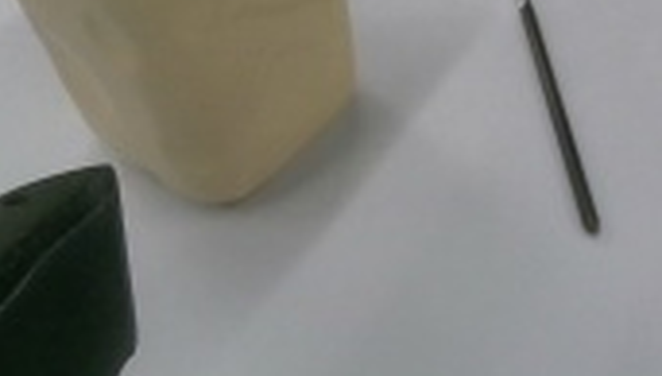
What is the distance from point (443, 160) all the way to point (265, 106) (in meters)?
0.07

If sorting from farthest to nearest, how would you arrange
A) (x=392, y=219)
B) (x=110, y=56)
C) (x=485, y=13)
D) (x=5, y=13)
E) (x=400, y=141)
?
(x=5, y=13), (x=485, y=13), (x=400, y=141), (x=392, y=219), (x=110, y=56)

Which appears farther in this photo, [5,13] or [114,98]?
[5,13]

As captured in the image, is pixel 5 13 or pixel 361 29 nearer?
pixel 361 29

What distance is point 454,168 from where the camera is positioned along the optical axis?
29.9 cm

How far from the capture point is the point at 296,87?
0.28m

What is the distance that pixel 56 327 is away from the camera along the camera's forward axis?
0.08 meters

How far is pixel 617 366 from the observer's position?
0.24 meters

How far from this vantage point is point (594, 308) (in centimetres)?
25.7

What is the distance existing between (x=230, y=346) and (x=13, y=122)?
0.459 ft

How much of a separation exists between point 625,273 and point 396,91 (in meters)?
0.12

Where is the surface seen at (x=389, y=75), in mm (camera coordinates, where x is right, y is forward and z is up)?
(24, 333, 45)

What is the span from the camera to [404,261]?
0.912ft

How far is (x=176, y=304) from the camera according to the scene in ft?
0.92

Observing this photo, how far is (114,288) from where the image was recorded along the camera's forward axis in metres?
0.09

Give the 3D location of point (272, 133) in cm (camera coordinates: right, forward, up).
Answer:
(-1.9, 28.8, 1.9)

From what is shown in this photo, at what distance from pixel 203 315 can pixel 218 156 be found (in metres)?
0.05

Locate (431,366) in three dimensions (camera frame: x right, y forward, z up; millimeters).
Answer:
(31, 254, -53)

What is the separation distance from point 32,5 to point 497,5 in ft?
0.60

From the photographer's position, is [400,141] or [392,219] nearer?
[392,219]

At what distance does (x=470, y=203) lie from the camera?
0.29m

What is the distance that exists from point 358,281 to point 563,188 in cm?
7.9

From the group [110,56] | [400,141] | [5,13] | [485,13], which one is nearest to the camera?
[110,56]
